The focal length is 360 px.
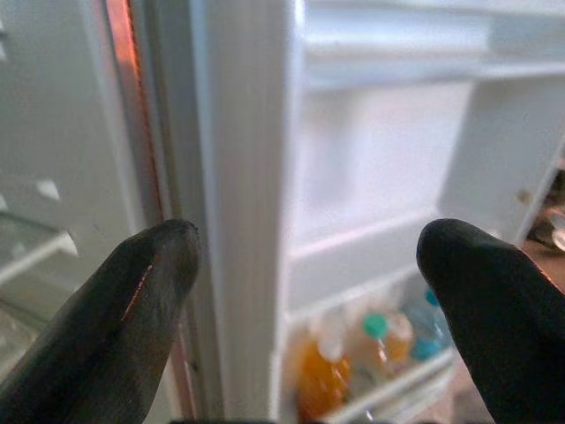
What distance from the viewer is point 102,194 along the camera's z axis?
0.275 m

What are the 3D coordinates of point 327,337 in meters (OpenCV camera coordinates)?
(0.052, 0.157, 0.445)

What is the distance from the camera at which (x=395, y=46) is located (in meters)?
0.279

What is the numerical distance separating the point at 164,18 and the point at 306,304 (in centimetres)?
24.8

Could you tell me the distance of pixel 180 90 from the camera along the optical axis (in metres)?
0.228

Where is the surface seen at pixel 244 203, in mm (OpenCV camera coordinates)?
(-26, -5, 232)

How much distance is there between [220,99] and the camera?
0.211m

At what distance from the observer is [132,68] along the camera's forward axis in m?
0.221

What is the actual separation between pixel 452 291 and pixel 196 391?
15.34 inches

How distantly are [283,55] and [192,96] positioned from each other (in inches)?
3.28

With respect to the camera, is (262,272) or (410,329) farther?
(410,329)

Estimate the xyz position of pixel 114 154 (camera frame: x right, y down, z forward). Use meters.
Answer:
(-0.120, -0.040, 0.251)

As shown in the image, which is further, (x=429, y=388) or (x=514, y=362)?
(x=429, y=388)

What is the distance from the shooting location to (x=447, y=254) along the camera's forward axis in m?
0.089

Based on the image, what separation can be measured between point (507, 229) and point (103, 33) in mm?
450

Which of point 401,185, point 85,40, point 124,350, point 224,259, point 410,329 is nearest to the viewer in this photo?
point 124,350

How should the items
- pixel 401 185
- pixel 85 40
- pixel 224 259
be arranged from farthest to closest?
pixel 401 185 → pixel 224 259 → pixel 85 40

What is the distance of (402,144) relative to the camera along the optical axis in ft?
1.165

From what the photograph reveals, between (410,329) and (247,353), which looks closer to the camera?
(247,353)

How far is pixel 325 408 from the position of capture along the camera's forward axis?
0.452 meters

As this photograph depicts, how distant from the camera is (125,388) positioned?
0.062 m

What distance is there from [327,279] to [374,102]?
0.554 feet

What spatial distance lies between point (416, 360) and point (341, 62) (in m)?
0.438
